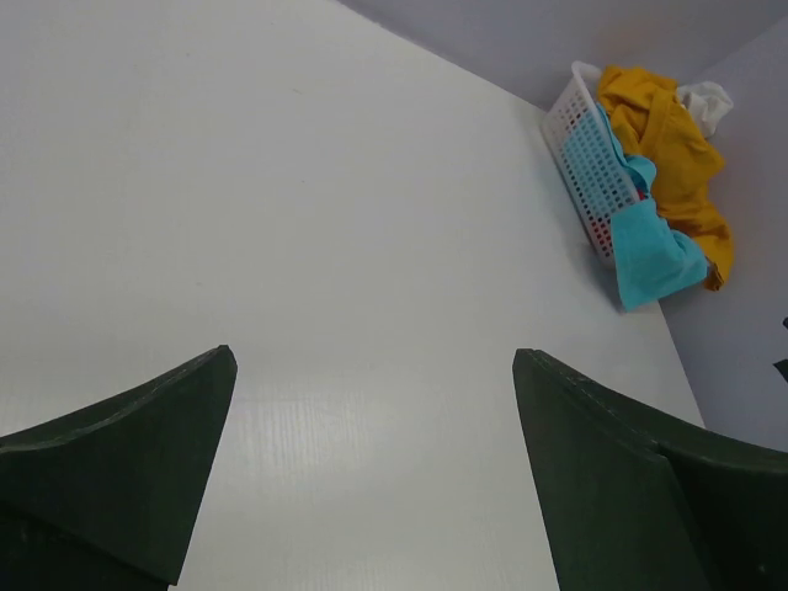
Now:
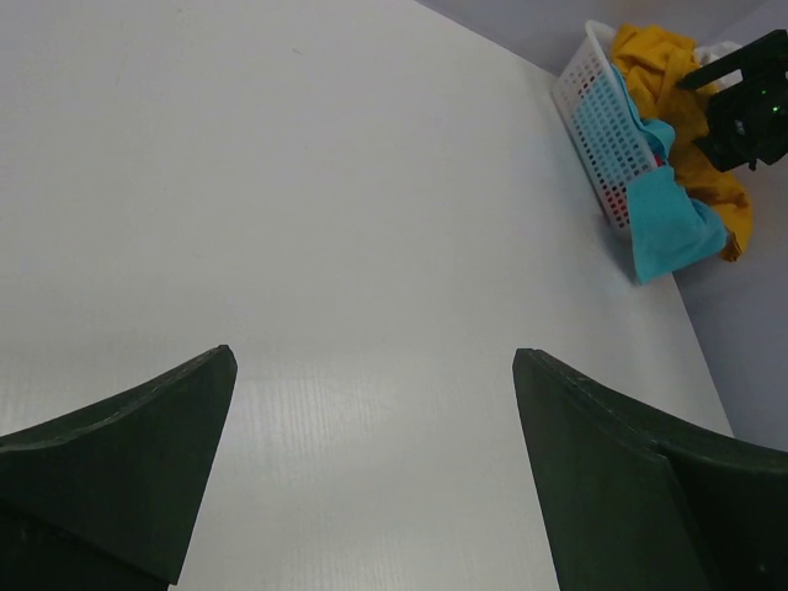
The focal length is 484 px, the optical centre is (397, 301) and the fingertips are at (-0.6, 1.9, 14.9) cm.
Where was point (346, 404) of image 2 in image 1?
[335, 425]
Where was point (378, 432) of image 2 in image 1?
[367, 453]
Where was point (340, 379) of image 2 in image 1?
[330, 401]
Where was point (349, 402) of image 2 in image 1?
[338, 423]
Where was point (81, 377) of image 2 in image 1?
[82, 392]
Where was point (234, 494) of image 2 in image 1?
[225, 511]
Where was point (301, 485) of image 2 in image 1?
[290, 503]
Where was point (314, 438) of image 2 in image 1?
[304, 458]
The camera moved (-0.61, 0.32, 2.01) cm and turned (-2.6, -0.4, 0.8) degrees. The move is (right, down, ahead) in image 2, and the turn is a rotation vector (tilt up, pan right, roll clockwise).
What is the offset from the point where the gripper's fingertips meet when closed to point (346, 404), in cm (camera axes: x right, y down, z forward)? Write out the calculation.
Same point in image 1: (335, 425)
Lens distortion: small
Without the rotation = (335, 425) rotated by (2.6, 0.4, -0.8) degrees = (341, 403)
Parallax in x = 341 − 346 = -5 px, too small to triangulate
Estimated depth ≈ 35.7 cm
Right of the camera = (x − centre x) × depth ÷ focal length = (346 − 397) × 35.7 ÷ 484 = -3.8 cm
Down from the camera = (y − centre y) × depth ÷ focal length = (404 − 301) × 35.7 ÷ 484 = 7.6 cm
Offset = (right, down, depth) − fingertips = (-3.8, 7.6, 35.7) − (-0.6, 1.9, 14.9) = (-3.2, 5.7, 20.8) cm
Between the fingers? no
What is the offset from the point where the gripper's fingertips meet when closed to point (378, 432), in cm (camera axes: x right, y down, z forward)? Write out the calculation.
Same point in image 1: (367, 453)
Lens distortion: small
Without the rotation = (367, 453) rotated by (2.6, 0.4, -0.8) degrees = (373, 430)
Parallax in x = 373 − 378 = -5 px, too small to triangulate
Estimated depth ≈ 36.4 cm
Right of the camera = (x − centre x) × depth ÷ focal length = (378 − 397) × 36.4 ÷ 484 = -1.4 cm
Down from the camera = (y − centre y) × depth ÷ focal length = (432 − 301) × 36.4 ÷ 484 = 9.9 cm
Offset = (right, down, depth) − fingertips = (-1.4, 9.9, 36.4) − (-0.6, 1.9, 14.9) = (-0.8, 8.0, 21.5) cm
Between the fingers? no
